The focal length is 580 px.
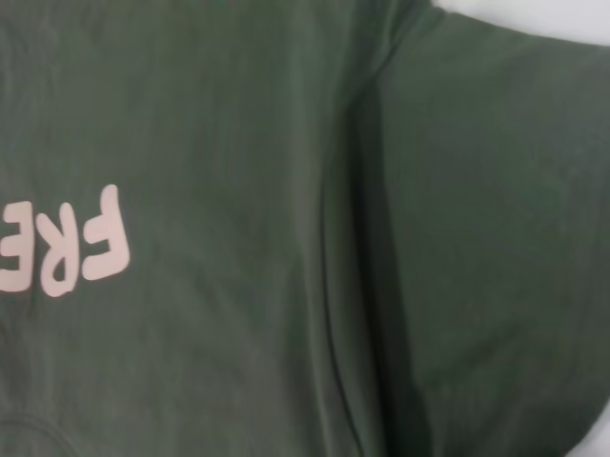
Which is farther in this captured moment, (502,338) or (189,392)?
(189,392)

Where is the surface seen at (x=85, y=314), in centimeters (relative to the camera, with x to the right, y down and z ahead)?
(-11.8, 4.4, 30.5)

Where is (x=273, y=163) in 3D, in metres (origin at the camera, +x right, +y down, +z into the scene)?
(-0.017, -0.030, 0.256)

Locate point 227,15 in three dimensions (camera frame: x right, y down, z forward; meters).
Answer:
(-0.041, -0.107, 0.288)

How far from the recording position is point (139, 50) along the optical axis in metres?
0.32

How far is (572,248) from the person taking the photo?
7.47 inches

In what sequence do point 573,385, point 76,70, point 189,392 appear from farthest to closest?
1. point 76,70
2. point 189,392
3. point 573,385

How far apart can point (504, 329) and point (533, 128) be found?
0.232 feet

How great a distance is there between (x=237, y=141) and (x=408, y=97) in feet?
0.28

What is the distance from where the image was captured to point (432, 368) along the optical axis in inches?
8.11

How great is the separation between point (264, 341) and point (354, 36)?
0.440 feet

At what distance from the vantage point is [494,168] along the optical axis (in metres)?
0.21

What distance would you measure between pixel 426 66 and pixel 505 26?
1.23 inches

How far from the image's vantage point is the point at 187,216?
278mm

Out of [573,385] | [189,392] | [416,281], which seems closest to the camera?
[573,385]

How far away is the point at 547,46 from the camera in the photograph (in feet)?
0.67

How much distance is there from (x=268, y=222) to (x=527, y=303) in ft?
0.37

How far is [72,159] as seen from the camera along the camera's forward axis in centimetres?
33.1

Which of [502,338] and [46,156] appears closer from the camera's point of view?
[502,338]

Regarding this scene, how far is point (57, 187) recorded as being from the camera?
33.4 centimetres

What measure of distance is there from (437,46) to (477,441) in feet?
0.48

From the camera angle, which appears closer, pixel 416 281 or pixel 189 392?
pixel 416 281

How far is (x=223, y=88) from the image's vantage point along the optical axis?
280mm
